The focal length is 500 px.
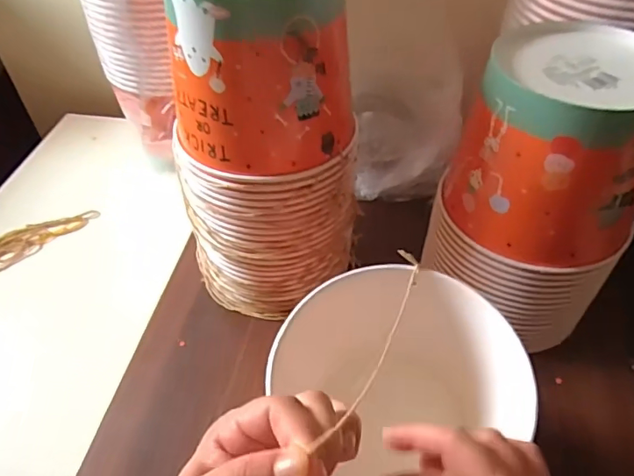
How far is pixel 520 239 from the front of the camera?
0.393 m

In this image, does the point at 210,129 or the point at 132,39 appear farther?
the point at 132,39

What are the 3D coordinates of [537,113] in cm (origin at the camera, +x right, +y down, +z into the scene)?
(14.6, -8.2, 33.7)

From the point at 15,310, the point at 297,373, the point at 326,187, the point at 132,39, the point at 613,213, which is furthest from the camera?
the point at 15,310

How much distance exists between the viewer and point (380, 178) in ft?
1.982

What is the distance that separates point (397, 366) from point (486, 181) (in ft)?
0.606

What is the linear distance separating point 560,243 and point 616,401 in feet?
0.589

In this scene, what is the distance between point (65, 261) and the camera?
23.60 inches

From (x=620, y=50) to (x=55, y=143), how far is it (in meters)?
0.712

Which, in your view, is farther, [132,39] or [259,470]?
[132,39]

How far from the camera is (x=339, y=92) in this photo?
1.300 feet

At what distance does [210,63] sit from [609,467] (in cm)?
43.7

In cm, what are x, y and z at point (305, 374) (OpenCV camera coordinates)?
(-0.8, 9.3, 33.6)

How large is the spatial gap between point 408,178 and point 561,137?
0.277 m

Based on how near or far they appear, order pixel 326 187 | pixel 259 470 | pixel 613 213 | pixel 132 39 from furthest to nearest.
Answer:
pixel 132 39 > pixel 326 187 > pixel 613 213 > pixel 259 470

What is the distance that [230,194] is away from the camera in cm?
41.8

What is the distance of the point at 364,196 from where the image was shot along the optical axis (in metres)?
0.612

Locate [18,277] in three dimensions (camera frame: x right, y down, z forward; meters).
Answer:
(-0.351, 0.047, 0.580)

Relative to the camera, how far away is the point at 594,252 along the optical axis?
1.297 feet

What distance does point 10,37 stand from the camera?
858mm

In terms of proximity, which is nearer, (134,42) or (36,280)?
(134,42)

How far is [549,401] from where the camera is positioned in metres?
0.447

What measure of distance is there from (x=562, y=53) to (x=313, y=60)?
0.623ft
